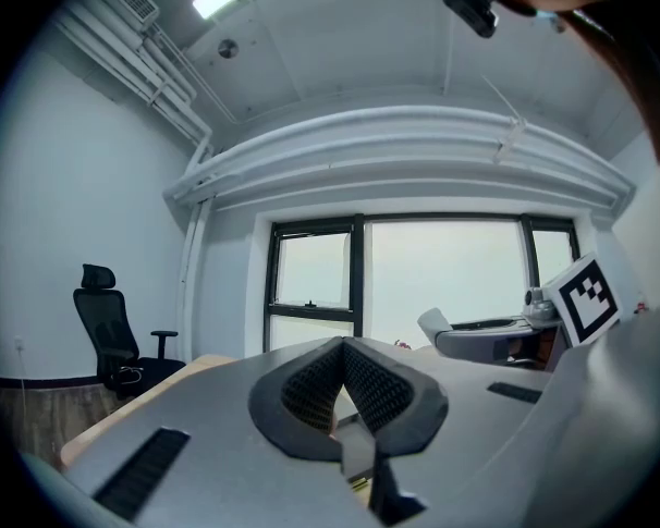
camera to the spot at pixel 434,171 distance pls
I need it in m. Reply in plain English.
Around 1.01 m.
camera to the spot at pixel 239,198 distance pls
I need it in m. Reply in plain English.
Around 1.61 m.
camera to the spot at pixel 362,333 distance pls
I need it in m. Reply in plain English.
Around 1.27 m.
camera to the spot at pixel 413,231 distance pls
I need it in m. Reply in plain English.
Around 1.34 m.
camera to the spot at pixel 444,136 distance pls
I need it in m. Reply in plain English.
Around 0.71 m.
camera to the spot at pixel 407,342 distance pls
I need it in m. Reply in plain English.
Around 1.23 m.
How far would I have to move to get from the spot at pixel 239,198 to the spot at pixel 252,145 in a straight line? I need it in m. Reply in plain English.
That's roughly 0.86 m.
Length of the straight line joining the spot at pixel 362,333 and the spot at pixel 444,136? I need it in m. Reply in plain English.
Close to 1.53 m.
